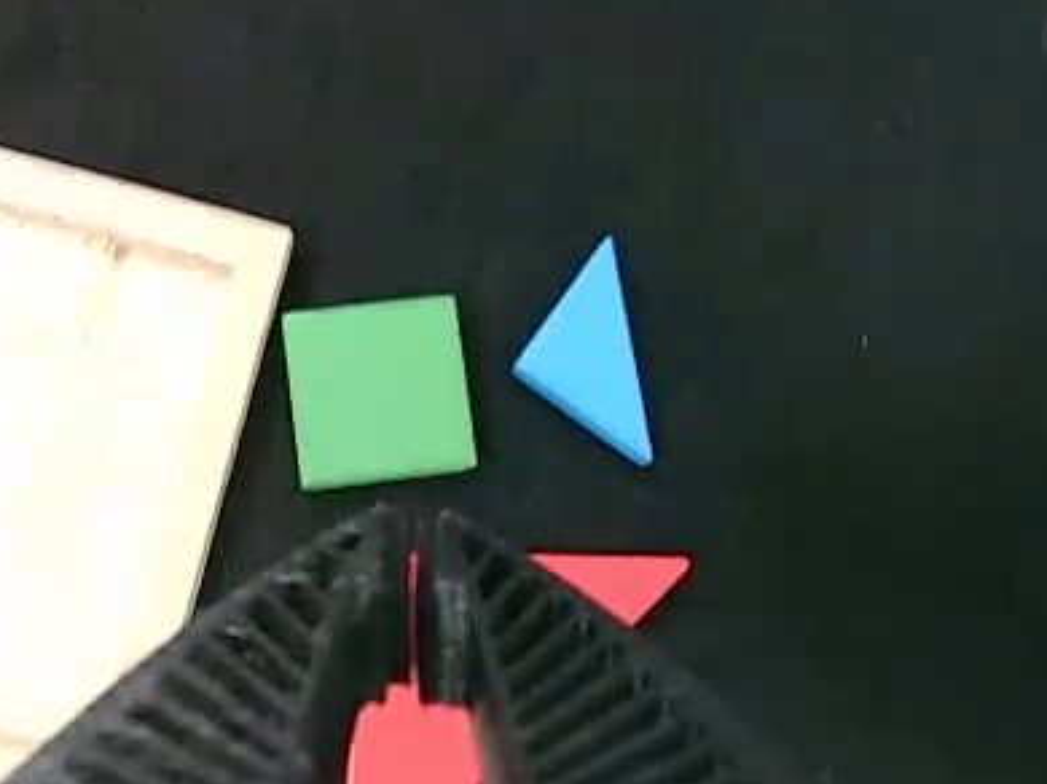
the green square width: 3.6 centimeters
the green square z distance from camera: 24.3 centimeters
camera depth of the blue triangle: 25.0 centimeters
